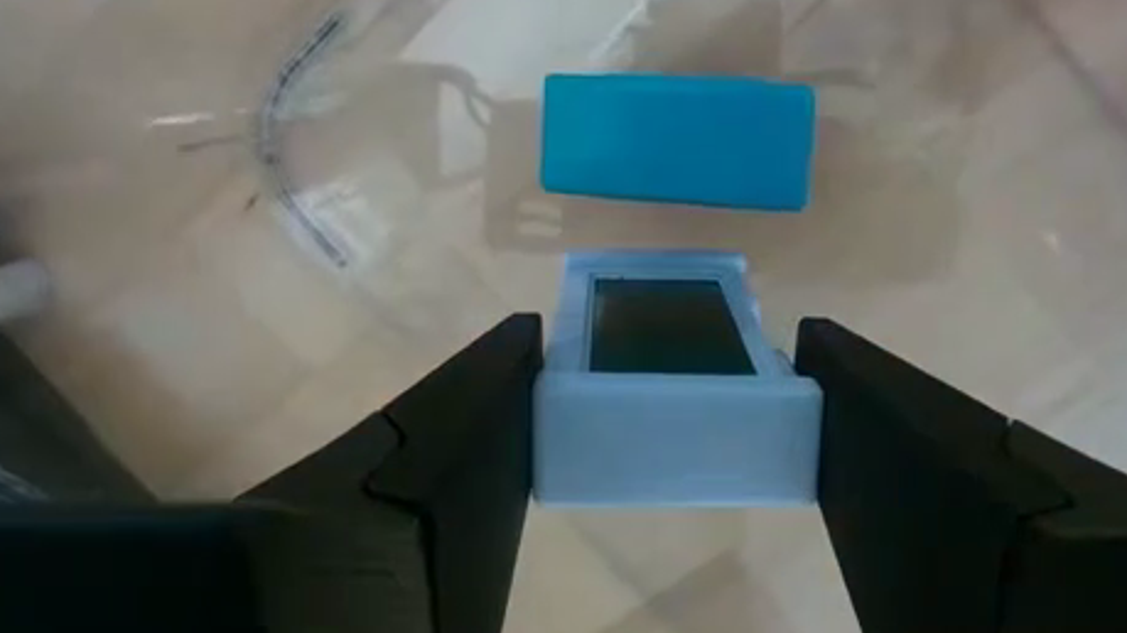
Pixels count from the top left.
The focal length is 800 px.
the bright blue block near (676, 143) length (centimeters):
3.5
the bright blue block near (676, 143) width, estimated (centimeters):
1.6
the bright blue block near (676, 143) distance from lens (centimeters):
10.2
